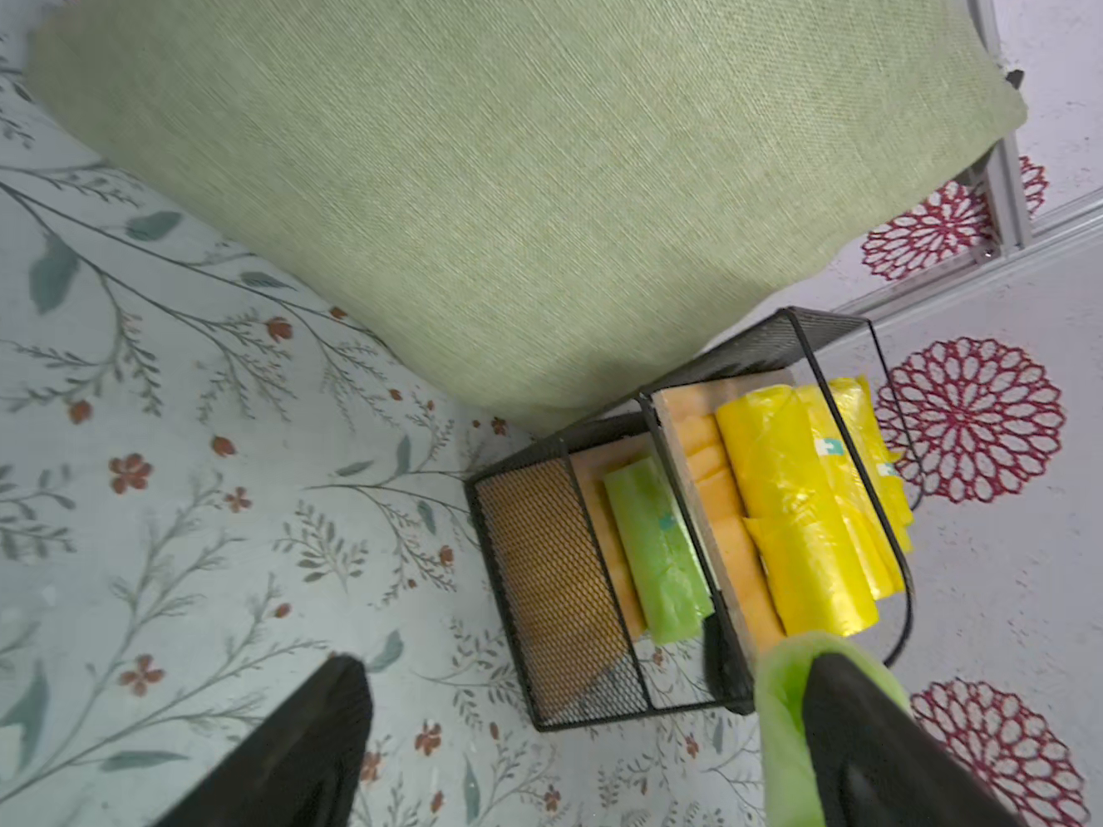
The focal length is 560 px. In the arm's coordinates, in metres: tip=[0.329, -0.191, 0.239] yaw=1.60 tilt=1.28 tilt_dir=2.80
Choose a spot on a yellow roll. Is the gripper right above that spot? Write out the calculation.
Yellow roll: at (798, 530)
Spot straight below the gripper: (131, 752)
Error right in the image ≈ 0.217 m
Error up in the image ≈ 0.101 m
Image right, in the arm's axes = (cos(yaw), sin(yaw)) = (cos(1.60), sin(1.60)) = (-0.029, 1.000)
Image up, in the arm's axes = (-sin(yaw), cos(yaw)) = (-1.000, -0.029)
Move = error right × image right + error up × image up = 0.217 × (-0.029, 1.000) + 0.101 × (-1.000, -0.029) = (-0.107, 0.214) m
Target = tip + move = (0.329, -0.191) + (-0.107, 0.214) = (0.222, 0.023) m
Length of the move = √((-0.107)² + 0.214²) = 0.239 m
Lined up (within 0.02 m)? 0.239 ≥ 0.02, so no
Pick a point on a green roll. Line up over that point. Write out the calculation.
Green roll: at (665, 568)
Spot straight below the gripper: (131, 752)
Error right in the image ≈ 0.297 m
Error up in the image ≈ 0.130 m
Image right, in the arm's axes = (cos(yaw), sin(yaw)) = (cos(1.60), sin(1.60)) = (-0.029, 1.000)
Image up, in the arm's axes = (-sin(yaw), cos(yaw)) = (-1.000, -0.029)
Move = error right × image right + error up × image up = 0.297 × (-0.029, 1.000) + 0.130 × (-1.000, -0.029) = (-0.139, 0.293) m
Target = tip + move = (0.329, -0.191) + (-0.139, 0.293) = (0.190, 0.102) m
Length of the move = √((-0.139)² + 0.293²) = 0.324 m
Lined up already (within 0.02 m)? 0.324 ≥ 0.02, so no
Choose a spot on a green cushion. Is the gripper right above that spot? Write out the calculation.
Green cushion: at (553, 108)
Spot straight below the gripper: (131, 752)
Error right in the image ≈ 0.003 m
Error up in the image ≈ 0.204 m
Image right, in the arm's axes = (cos(yaw), sin(yaw)) = (cos(1.60), sin(1.60)) = (-0.029, 1.000)
Image up, in the arm's axes = (-sin(yaw), cos(yaw)) = (-1.000, -0.029)
Move = error right × image right + error up × image up = 0.003 × (-0.029, 1.000) + 0.204 × (-1.000, -0.029) = (-0.204, -0.003) m
Target = tip + move = (0.329, -0.191) + (-0.204, -0.003) = (0.125, -0.194) m
Length of the move = √((-0.204)² + (-0.003)²) = 0.204 m
Lined up (within 0.02 m)? 0.204 ≥ 0.02, so no
